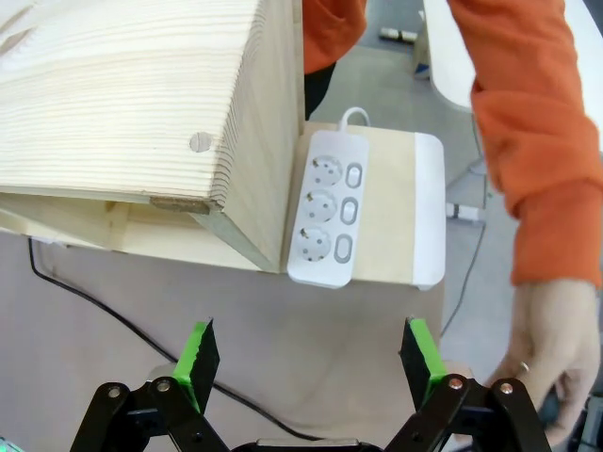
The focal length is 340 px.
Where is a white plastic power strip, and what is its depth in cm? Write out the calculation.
Pixel: (330, 207)
Edge pixels: (300, 190), (362, 200)
Span in the image = sqrt((362 - 300)**2 + (200 - 190)**2) = 63 px
Actual span ~ 6.9 cm
Depth = focal length * actual span / span in the image = 340 * 6.9 / 63 = 37.2 cm
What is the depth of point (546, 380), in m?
0.143
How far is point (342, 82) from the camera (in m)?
1.520
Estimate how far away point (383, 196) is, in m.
0.412
